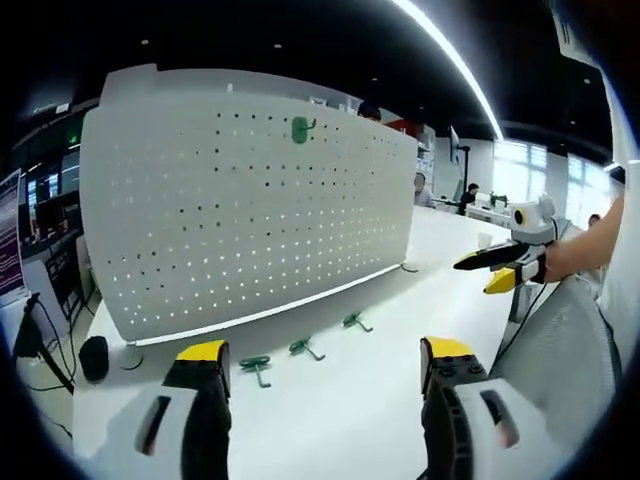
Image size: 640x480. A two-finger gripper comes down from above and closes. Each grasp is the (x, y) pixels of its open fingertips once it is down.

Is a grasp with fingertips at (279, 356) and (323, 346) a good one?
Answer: Yes

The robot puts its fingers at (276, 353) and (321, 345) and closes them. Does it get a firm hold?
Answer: Yes

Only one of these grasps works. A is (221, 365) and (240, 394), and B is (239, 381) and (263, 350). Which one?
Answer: B

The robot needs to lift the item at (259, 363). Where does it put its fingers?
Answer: [[232, 369], [278, 360]]

